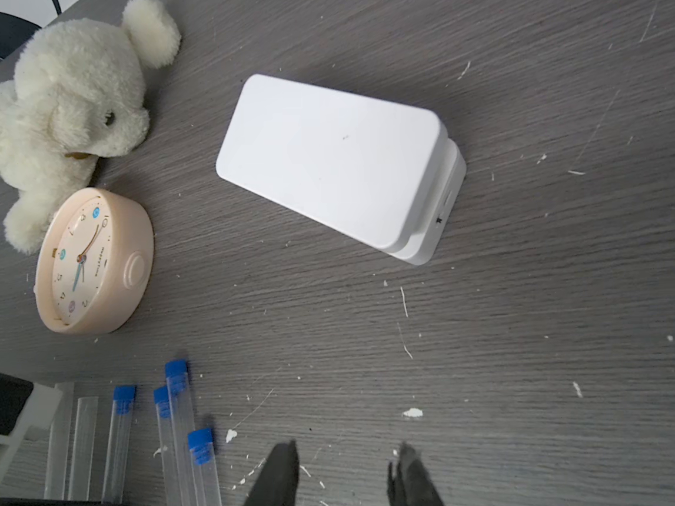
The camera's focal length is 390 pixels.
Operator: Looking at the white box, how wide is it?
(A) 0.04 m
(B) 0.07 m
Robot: B
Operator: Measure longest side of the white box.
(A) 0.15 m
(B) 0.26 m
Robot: A
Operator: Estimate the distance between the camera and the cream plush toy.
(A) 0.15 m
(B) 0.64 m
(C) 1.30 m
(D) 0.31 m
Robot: D
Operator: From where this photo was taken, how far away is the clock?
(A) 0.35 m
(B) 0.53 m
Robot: A
